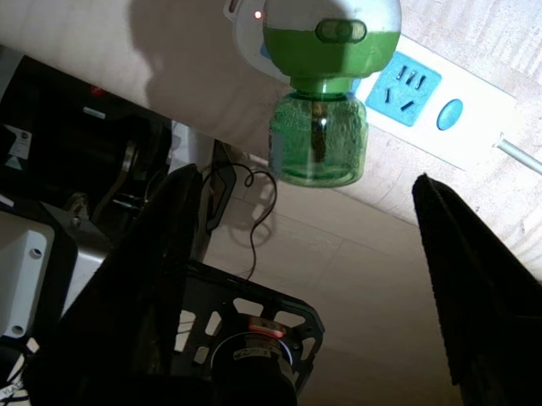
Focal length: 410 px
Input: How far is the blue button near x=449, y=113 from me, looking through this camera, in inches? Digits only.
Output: 9.8
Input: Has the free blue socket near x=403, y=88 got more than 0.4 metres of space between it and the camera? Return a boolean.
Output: False
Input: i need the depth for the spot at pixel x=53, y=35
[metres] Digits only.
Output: 0.257
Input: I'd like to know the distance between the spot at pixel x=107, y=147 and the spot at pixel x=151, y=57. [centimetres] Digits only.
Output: 72.5
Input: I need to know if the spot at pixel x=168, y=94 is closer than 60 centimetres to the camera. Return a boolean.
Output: True
